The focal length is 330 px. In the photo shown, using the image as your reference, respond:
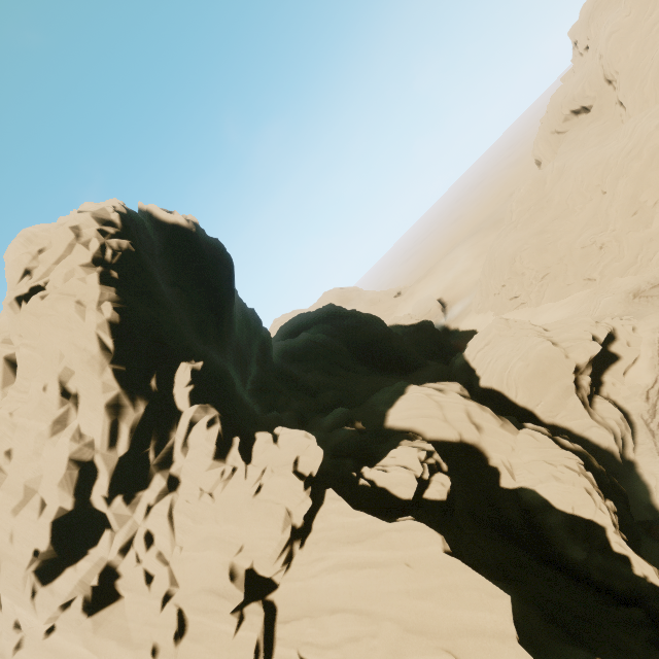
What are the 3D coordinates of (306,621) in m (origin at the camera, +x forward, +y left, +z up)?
(12.27, 0.86, -10.87)

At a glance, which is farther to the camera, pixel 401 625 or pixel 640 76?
pixel 640 76

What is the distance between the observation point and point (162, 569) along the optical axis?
14.3 metres

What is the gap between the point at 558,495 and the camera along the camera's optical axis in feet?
59.3

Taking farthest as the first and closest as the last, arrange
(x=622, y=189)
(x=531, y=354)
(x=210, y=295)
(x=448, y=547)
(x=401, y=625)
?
(x=622, y=189)
(x=531, y=354)
(x=210, y=295)
(x=448, y=547)
(x=401, y=625)

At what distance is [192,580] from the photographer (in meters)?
13.6

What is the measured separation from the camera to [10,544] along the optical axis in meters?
12.9

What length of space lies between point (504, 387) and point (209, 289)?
90.3 feet

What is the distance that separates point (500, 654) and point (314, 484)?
872 centimetres

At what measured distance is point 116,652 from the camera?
40.5 ft

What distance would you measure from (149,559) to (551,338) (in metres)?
33.6

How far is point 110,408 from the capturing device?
14.0m

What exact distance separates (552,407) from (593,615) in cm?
1800

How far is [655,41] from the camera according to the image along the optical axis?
145 ft

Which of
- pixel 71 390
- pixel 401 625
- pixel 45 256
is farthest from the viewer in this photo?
pixel 45 256

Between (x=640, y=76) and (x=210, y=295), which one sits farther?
(x=640, y=76)

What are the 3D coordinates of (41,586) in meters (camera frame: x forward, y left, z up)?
(13.10, 11.44, -10.22)

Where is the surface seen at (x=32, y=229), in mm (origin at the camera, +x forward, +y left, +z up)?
(17094, 15411, 5208)

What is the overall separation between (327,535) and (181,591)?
6.48 metres

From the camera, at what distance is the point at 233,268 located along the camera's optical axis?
23719mm

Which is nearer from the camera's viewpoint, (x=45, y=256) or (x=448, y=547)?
(x=448, y=547)

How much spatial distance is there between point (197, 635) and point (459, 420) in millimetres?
17874

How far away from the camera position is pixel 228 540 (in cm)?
1404
